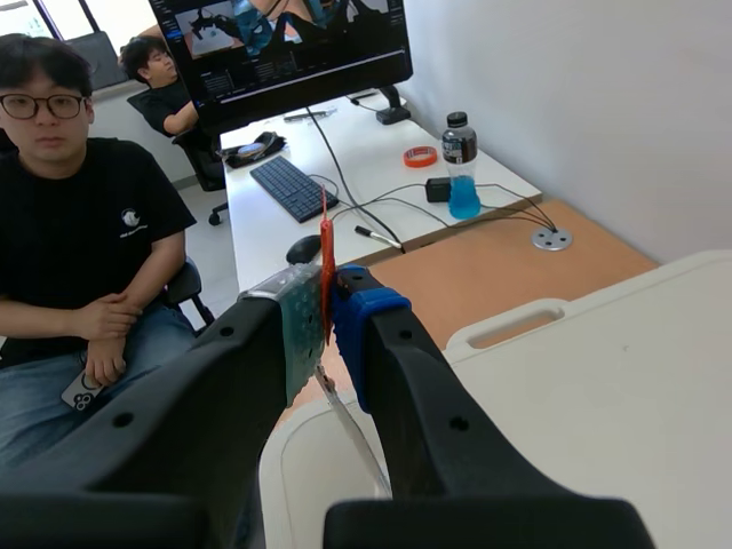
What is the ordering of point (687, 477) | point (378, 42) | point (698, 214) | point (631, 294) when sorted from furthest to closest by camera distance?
point (378, 42), point (698, 214), point (631, 294), point (687, 477)

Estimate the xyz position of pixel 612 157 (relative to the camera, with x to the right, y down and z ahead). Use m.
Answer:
(0.424, -0.203, 0.786)

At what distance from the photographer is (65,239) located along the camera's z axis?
1013mm

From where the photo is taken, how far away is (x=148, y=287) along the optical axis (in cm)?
109.3

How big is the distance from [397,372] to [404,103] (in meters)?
1.61

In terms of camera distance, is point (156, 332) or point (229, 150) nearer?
point (156, 332)

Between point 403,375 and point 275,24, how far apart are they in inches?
49.26

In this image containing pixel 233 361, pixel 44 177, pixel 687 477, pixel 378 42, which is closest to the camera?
pixel 233 361

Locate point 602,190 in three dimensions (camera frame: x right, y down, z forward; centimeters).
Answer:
(43.3, -15.4, 84.1)

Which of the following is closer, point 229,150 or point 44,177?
point 44,177

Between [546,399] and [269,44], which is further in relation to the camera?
[269,44]

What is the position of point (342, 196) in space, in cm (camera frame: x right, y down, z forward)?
(-7.8, -19.5, 115.6)

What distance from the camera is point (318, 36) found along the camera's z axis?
3.800ft

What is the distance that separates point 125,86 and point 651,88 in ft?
9.87

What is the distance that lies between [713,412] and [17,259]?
1.23 m

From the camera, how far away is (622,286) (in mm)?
454

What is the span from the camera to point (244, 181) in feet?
4.48

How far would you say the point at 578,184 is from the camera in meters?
0.90

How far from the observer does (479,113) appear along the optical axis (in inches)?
46.60

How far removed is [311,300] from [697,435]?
352 mm

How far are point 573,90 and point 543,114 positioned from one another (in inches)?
4.26

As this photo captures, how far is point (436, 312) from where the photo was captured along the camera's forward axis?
2.577 ft

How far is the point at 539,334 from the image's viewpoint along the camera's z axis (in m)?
0.43
